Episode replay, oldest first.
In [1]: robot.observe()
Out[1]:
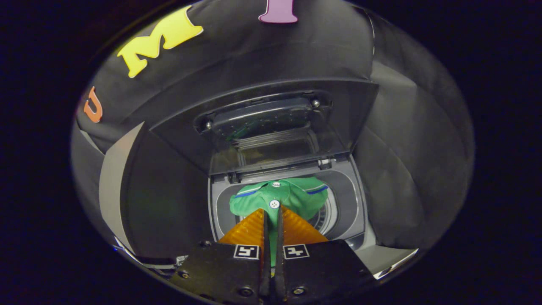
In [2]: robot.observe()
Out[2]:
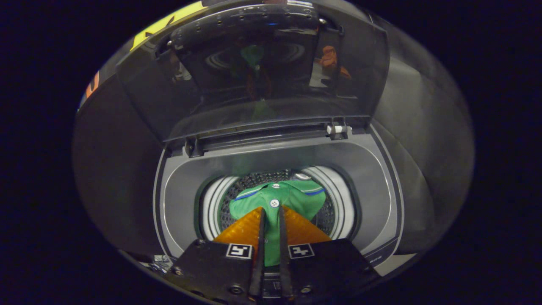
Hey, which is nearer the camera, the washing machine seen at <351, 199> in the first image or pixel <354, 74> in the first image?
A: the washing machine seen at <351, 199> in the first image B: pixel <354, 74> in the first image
A

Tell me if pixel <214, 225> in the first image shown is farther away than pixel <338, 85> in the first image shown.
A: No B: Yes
B

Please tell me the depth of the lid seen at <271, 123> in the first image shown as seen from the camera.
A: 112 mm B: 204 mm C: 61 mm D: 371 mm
B

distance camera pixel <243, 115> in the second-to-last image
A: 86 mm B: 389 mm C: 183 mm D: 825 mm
C

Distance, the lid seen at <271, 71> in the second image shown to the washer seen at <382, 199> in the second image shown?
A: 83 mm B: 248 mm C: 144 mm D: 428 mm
B

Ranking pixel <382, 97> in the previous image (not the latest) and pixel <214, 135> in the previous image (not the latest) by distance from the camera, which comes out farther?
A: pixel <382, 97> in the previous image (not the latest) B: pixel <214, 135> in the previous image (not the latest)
A

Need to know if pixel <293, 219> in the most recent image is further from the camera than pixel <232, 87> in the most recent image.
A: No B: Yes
A

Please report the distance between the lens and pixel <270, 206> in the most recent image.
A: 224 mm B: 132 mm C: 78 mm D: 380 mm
B

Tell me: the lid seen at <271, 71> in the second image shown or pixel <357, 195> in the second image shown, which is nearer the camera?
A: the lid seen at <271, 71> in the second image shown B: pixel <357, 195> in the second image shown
A

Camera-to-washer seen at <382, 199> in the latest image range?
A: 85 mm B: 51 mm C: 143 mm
C

